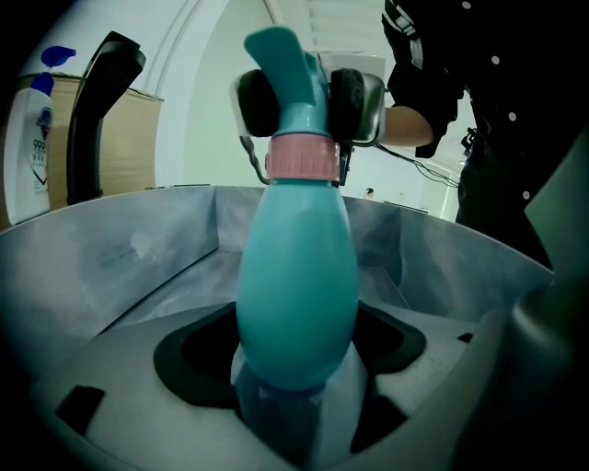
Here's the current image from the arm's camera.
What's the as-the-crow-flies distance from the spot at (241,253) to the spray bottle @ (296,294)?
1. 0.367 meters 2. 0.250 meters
2.
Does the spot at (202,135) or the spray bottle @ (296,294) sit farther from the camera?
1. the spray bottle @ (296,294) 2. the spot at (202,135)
2.
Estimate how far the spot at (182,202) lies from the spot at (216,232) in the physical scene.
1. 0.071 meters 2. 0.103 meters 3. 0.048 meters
2.
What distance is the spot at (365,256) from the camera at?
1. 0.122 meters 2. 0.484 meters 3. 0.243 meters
3.
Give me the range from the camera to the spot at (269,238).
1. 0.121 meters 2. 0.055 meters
2.
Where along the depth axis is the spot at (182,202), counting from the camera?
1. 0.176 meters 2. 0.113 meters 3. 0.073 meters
1.
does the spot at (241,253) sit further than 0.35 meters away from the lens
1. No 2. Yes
1.
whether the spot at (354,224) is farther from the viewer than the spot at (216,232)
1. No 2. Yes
1.
